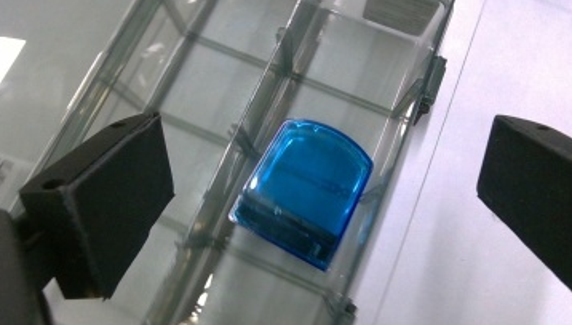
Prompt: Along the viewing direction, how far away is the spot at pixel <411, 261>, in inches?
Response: About 6.6 in

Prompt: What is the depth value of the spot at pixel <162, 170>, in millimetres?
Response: About 89 mm

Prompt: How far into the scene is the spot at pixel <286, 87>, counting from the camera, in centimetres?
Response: About 18.9 cm

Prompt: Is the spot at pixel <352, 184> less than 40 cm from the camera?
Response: Yes

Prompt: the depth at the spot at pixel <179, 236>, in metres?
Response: About 0.175 m

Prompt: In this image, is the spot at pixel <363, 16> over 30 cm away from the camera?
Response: No

